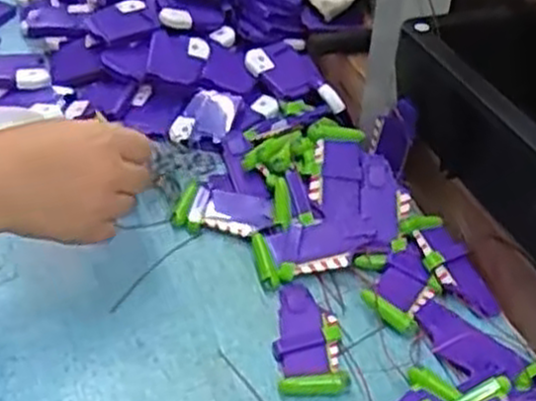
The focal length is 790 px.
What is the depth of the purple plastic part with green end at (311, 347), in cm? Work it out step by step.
Endpoints: (299, 283), (314, 396)
True span ≈ 7.6 cm
Span in pixels = √((314 − 299)² + (396 − 283)²) = 114 px
Depth = focal length × true span ÷ span in pixels = 790 × 7.6 ÷ 114 = 52.7 cm
